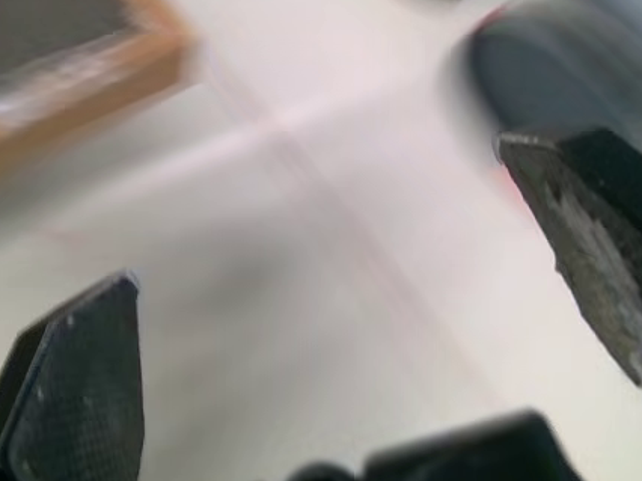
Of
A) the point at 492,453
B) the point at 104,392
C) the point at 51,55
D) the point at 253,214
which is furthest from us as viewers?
the point at 253,214

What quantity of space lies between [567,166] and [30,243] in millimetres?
211

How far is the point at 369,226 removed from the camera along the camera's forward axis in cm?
32.8

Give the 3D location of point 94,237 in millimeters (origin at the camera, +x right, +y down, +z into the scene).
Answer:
(-96, -1, 245)

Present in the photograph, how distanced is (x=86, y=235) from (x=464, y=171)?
23.0cm

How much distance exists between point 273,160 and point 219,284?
3.25 inches

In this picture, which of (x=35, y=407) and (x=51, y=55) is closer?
(x=35, y=407)

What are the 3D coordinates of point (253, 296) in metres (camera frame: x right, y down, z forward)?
(-0.032, 0.026, 0.279)

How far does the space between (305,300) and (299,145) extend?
0.09 meters

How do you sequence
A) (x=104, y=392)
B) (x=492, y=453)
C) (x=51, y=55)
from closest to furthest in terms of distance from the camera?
(x=492, y=453), (x=104, y=392), (x=51, y=55)

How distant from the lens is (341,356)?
0.935 feet

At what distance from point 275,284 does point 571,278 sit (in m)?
0.20

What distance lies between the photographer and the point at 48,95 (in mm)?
159

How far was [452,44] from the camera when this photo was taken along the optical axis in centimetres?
43.1

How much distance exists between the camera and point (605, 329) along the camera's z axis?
90 millimetres

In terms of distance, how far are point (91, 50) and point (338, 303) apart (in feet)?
0.57

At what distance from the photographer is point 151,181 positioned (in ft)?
0.89

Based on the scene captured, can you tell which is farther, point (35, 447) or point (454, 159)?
point (454, 159)

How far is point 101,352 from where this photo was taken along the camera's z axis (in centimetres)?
8.9

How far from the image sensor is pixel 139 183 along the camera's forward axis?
26.6 cm

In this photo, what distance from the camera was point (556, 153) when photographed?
0.08 m

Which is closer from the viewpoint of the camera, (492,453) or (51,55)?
(492,453)

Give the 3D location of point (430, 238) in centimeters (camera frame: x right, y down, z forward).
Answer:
(5.9, -0.1, 33.8)
